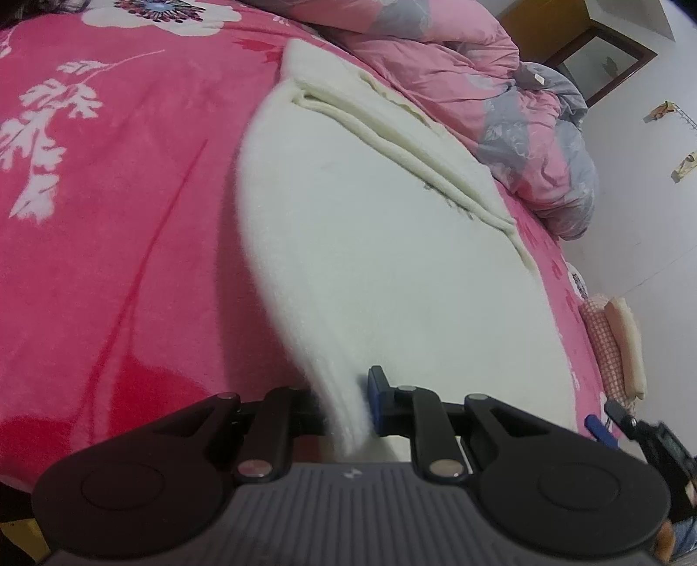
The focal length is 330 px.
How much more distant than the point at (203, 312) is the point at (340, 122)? Behind the point at (203, 312), at a greater camera distance, sits the point at (340, 122), by 16.2cm.
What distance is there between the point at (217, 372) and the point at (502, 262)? Measured point to point, the point at (217, 372) and the point at (502, 262) are 36.3cm apart.
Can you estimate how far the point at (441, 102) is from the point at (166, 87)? A string stretched from the point at (166, 87) to the point at (441, 102) would measure 56.9cm.
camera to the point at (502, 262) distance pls The distance between the lens and the point at (502, 262) is 37.9cm.
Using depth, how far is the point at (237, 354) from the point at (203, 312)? The distance separating the point at (237, 354) and the point at (203, 312) is roughly 2.4cm.
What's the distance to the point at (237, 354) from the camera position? In this image, the depth of the point at (237, 354) is roughly 13.4cm.
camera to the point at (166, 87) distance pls From where the picture was taken, the point at (166, 87) is about 17.6cm away.
